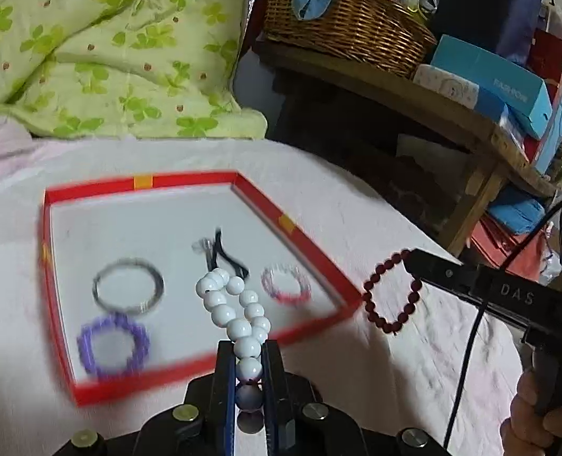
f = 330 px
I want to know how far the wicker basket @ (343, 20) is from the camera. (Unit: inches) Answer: 25.0 inches.
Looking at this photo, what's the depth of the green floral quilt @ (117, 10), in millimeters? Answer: 634 millimeters.
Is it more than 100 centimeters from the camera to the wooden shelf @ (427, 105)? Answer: No.
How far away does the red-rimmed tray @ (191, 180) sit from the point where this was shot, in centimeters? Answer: 42.2 centimeters.
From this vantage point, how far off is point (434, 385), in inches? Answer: 10.5 inches.
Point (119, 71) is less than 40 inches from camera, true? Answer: Yes.
